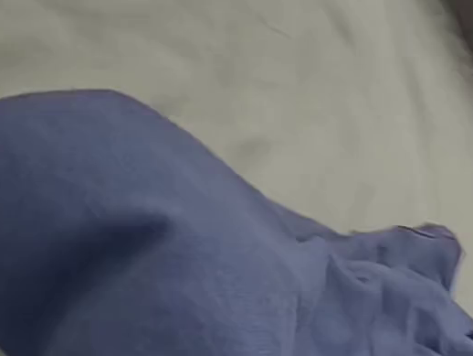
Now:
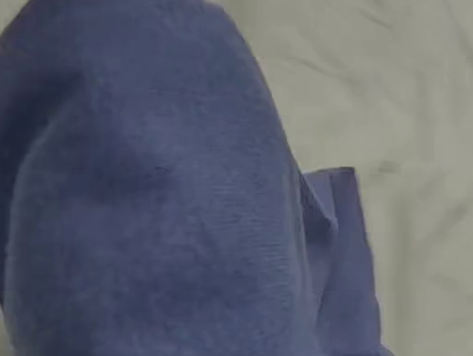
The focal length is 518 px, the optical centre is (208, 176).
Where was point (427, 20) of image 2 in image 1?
out of view
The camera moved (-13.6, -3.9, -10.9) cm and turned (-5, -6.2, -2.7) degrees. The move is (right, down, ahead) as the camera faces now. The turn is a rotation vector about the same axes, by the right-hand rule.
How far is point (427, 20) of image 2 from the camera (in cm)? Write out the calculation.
In image 1: out of view, so can't triangulate
Depth by eye ≈ 51.0 cm
